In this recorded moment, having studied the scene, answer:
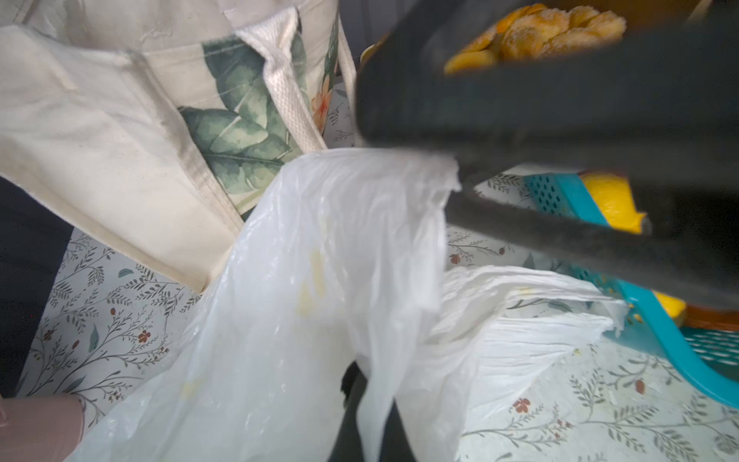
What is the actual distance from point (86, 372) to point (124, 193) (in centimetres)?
26.9

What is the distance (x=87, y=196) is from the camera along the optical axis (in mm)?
169

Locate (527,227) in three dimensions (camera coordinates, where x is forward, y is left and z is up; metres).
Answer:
(0.075, -0.046, 0.001)

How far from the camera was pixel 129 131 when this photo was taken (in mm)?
156

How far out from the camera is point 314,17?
0.483ft

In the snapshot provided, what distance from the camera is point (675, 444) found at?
0.685ft

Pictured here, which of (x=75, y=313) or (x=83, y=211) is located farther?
(x=75, y=313)

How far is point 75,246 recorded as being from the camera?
0.383m

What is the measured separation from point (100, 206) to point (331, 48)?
0.621 ft

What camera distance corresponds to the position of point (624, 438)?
21.5 centimetres

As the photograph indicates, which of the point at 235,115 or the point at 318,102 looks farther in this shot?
the point at 318,102

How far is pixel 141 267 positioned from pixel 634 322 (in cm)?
52.7

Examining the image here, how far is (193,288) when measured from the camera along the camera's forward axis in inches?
11.27

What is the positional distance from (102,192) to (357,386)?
0.689ft

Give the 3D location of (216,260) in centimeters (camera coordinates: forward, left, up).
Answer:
(29.2, 17.3, -3.1)

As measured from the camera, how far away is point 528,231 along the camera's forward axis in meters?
0.075

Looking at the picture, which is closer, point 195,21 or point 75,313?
point 195,21
